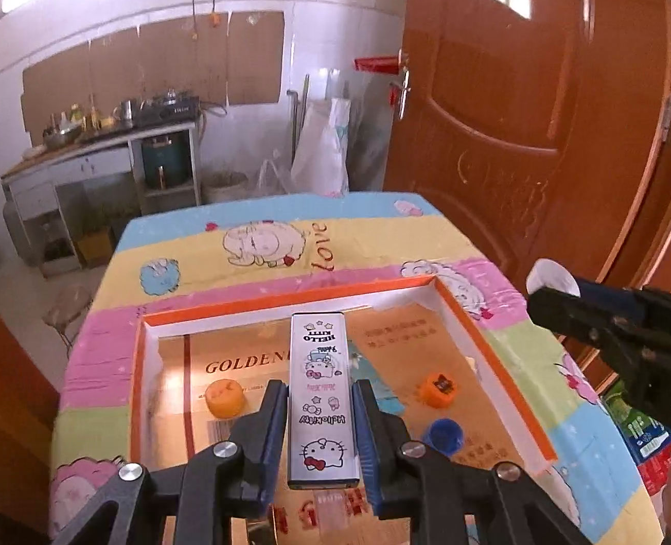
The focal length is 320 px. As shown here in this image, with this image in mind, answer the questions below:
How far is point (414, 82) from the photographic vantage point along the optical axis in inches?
33.72

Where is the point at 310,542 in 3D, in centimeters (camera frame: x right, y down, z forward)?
(-1.4, 16.9, 14.5)

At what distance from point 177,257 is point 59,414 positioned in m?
0.245

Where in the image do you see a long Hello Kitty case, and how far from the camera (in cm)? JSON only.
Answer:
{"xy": [321, 396], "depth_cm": 11.3}

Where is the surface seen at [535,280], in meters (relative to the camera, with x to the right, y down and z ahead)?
(0.100, 0.001, 0.135)

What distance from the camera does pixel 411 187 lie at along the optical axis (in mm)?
1004

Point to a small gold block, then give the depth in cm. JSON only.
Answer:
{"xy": [262, 532], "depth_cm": 13.4}

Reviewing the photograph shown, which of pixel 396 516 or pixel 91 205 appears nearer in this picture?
pixel 396 516

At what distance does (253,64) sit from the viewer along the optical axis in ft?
5.332

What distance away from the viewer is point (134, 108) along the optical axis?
1.445 metres

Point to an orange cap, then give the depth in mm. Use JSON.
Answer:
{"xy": [224, 399], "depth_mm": 206}

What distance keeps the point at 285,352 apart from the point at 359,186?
1.521 meters

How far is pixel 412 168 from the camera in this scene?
3.214ft

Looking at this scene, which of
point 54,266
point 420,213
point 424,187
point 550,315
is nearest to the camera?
point 550,315

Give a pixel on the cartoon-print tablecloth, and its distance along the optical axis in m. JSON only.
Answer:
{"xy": [262, 278], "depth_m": 0.350}

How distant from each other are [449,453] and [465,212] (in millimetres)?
712

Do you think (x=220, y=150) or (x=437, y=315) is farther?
(x=220, y=150)

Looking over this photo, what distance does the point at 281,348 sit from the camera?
27.0cm

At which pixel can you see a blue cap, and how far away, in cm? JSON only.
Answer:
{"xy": [443, 435], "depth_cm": 20.4}

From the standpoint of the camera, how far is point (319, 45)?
167.2cm

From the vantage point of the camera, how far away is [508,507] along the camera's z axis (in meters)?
0.048

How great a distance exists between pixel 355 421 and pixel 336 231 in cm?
36.3

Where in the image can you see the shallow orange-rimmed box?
[496,355]
